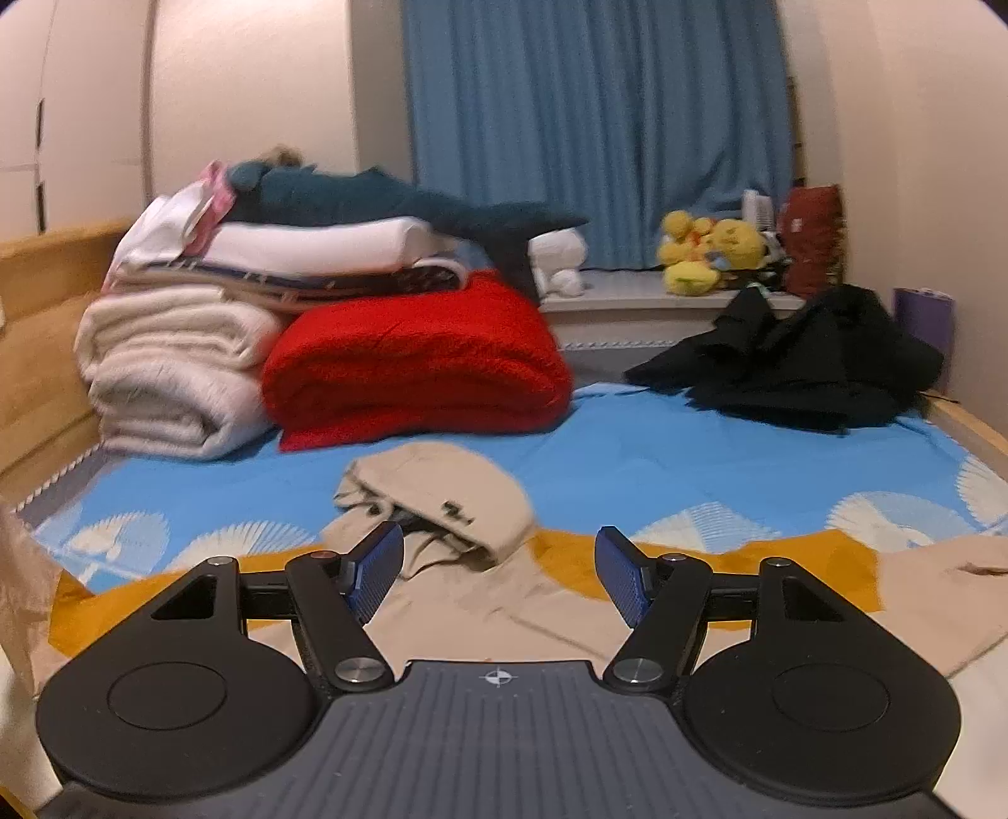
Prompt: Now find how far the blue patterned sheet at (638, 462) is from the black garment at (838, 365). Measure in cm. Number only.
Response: 47.8

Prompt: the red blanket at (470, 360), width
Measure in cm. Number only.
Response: 25.7

